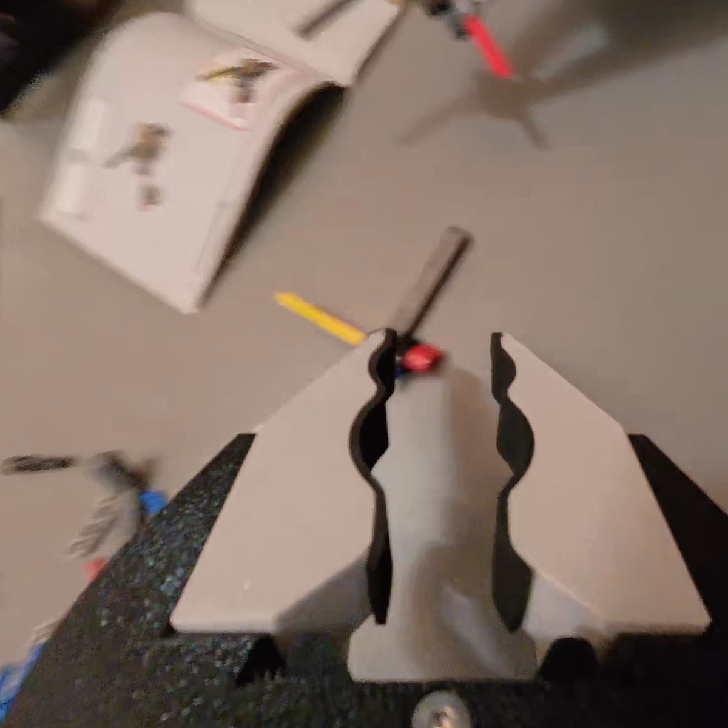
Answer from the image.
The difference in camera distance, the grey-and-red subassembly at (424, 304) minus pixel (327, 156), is -3 cm.
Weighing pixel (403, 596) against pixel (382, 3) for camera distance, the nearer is pixel (403, 596).
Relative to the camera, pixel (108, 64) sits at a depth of 26 cm.
